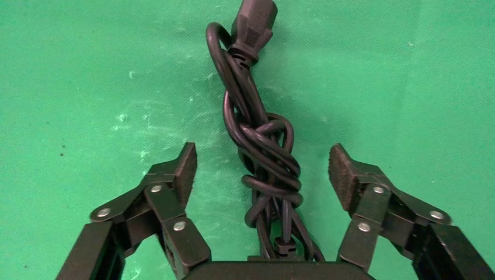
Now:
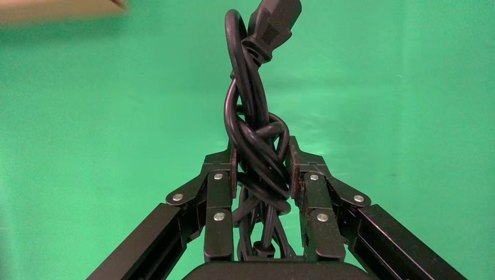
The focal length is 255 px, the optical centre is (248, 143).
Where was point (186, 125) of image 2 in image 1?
[44, 62]
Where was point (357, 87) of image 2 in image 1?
[335, 41]
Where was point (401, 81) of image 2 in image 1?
[404, 42]
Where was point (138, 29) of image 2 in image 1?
out of view
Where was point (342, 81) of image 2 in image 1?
[313, 28]
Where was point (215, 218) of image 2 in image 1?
on the gripper
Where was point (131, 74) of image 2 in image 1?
out of view
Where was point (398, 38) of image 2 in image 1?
out of view
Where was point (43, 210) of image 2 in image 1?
out of view
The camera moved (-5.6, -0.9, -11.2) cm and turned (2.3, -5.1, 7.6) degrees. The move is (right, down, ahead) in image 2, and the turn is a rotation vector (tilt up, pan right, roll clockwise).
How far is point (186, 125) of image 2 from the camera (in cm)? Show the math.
In image 1: (44, 62)
Lens distortion: small
Without the rotation = (44, 62) rotated by (-2.3, 5.1, -7.6) degrees = (73, 102)
Disparity in x = 73 - 186 = -113 px
Pixels from centre = 73 - 248 = -175 px
Depth = (focal length * move right - pixels from centre * move ahead) / disparity = (255 * (-5.6) - (-175) * (-11.2)) / (-113) = (-1428 - 1960) / (-113) = -3388 / (-113) = 30.0 cm
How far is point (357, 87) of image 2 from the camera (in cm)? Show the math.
In image 1: (335, 41)
Lens distortion: small
Without the rotation = (335, 41) rotated by (-2.3, 5.1, -7.6) degrees = (345, 37)
Disparity in y = 37 - 87 = -50 px
Pixels from centre = 37 - 143 = -106 px
Depth = (focal length * move down - pixels from centre * move ahead) / disparity = (255 * (-0.9) - (-106) * (-11.2)) / (-50) = (-229.5 - 1187.2) / (-50) = -1416.7 / (-50) = 28.3 cm
